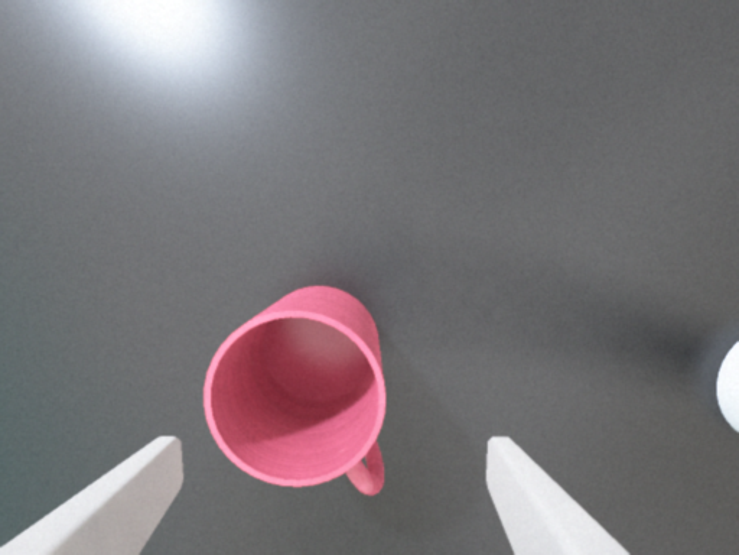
The estimated depth of the mug near (302, 392) from the camera is 28.6cm.
The range from the camera to the spot at pixel (706, 419) is 29.4cm.
The camera is separated from the spot at pixel (462, 292) by 28.4cm.
The estimated depth of the spot at pixel (350, 250) from the camera is 28.1cm.
The camera is separated from the spot at pixel (576, 175) by 27.8cm.
In this image, the depth of the spot at pixel (51, 379) is roughly 28.8cm.
In this image, the depth of the spot at pixel (68, 68) is roughly 26.8cm.
The spot at pixel (179, 357) appears at a camera distance of 28.7cm.
